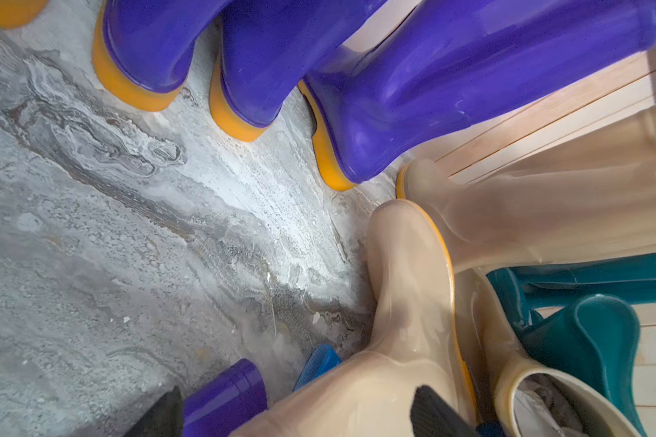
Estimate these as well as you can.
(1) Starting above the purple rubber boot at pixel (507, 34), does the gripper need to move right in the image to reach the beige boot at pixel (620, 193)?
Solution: yes
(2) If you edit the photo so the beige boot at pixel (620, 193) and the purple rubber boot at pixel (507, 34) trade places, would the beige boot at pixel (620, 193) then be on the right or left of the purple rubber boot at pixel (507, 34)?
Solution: left
